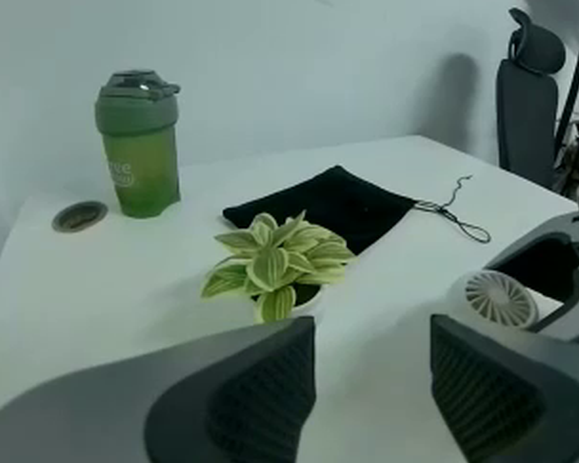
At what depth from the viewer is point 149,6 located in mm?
349

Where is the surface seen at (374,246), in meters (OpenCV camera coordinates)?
(0.089, 0.018, 0.299)

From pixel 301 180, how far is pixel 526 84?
718mm

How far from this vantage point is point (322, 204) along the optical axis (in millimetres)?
355

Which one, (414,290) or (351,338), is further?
(414,290)

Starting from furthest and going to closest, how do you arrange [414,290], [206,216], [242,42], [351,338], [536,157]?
[536,157]
[242,42]
[206,216]
[414,290]
[351,338]

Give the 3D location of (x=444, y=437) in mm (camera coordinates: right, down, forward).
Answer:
(84, 131, 144)

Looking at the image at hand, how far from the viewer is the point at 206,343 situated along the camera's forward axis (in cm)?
9.1

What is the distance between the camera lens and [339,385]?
18.2cm

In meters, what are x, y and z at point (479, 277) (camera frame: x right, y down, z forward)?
(0.140, 0.040, 0.189)

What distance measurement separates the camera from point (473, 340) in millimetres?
68

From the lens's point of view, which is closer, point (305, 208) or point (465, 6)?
point (305, 208)

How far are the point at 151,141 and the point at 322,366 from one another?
0.881 feet

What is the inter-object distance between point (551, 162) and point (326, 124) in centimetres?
80.4

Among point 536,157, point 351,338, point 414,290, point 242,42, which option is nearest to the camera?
point 351,338

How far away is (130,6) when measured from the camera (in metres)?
0.338

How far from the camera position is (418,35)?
1.903 ft

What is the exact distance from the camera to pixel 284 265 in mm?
161

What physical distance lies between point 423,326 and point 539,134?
84.4 cm

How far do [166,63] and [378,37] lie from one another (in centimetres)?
45.4

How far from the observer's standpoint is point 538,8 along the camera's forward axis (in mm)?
745

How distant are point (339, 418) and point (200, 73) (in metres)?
0.495

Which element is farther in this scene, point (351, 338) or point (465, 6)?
point (465, 6)
